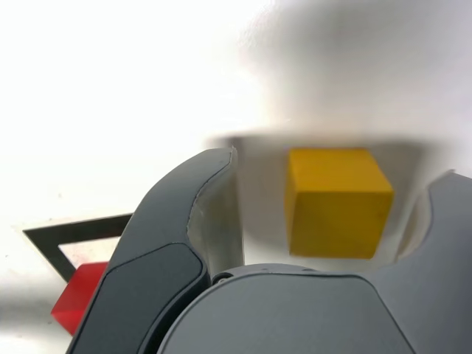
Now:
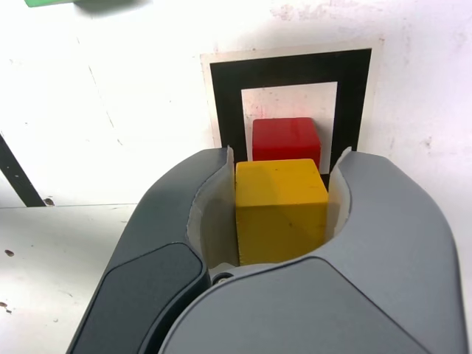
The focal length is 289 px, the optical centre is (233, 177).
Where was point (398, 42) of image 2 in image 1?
hidden
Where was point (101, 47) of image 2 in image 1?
out of view
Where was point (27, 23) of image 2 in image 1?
out of view
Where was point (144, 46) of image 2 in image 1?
out of view
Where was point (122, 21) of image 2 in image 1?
out of view
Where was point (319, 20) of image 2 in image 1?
[90, 196]
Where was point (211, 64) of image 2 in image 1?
[23, 231]
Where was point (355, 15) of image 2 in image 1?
[116, 191]
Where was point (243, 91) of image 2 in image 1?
[60, 245]
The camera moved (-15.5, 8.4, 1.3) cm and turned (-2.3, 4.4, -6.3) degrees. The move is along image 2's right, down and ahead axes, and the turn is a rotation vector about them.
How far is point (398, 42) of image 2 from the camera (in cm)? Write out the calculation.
Match in image 1: hidden, so can't triangulate
Estimated depth ≈ 16.6 cm
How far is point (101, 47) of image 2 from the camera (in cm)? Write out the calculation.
Match in image 1: out of view, so can't triangulate
Estimated depth ≈ 17.9 cm
